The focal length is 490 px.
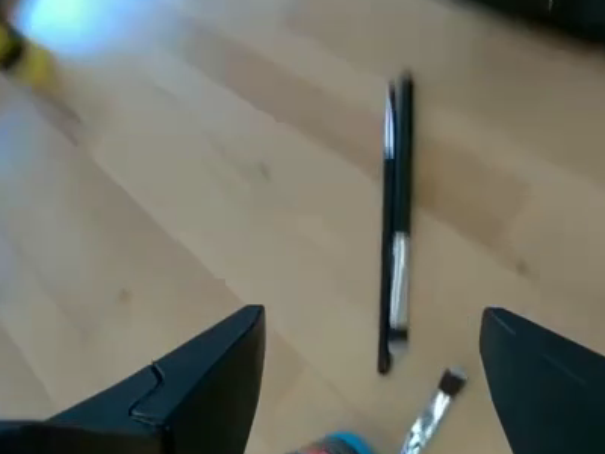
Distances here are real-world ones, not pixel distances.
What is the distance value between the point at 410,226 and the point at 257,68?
136 millimetres

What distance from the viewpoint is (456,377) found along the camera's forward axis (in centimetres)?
20.4

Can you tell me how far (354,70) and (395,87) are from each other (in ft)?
0.090

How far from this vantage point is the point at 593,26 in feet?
0.660

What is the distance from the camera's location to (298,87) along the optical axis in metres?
0.276

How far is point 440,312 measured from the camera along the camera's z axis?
0.215 meters

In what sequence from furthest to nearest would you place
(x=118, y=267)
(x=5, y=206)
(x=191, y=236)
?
1. (x=5, y=206)
2. (x=118, y=267)
3. (x=191, y=236)

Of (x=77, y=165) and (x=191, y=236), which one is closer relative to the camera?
(x=191, y=236)

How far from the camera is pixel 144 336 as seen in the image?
0.977ft

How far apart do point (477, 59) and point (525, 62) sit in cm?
2.2

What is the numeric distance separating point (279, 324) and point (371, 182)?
0.087 m

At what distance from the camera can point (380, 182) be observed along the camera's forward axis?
0.791 ft

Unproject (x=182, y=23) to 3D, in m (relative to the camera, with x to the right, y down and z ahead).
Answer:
(-0.079, -0.135, 0.332)

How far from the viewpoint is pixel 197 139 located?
1.003ft

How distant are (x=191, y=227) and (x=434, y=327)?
0.509ft

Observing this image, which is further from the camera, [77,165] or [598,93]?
[77,165]

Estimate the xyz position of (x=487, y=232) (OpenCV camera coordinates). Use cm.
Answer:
(8.2, 0.2, 21.2)

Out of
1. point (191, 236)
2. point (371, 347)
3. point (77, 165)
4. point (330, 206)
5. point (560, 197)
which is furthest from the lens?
point (77, 165)

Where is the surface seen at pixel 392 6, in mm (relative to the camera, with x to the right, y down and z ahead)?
(47, -115, 256)

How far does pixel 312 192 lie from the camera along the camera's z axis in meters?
0.259

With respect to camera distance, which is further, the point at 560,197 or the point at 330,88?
the point at 330,88

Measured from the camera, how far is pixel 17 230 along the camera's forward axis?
0.379 metres

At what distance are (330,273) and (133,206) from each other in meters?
0.150
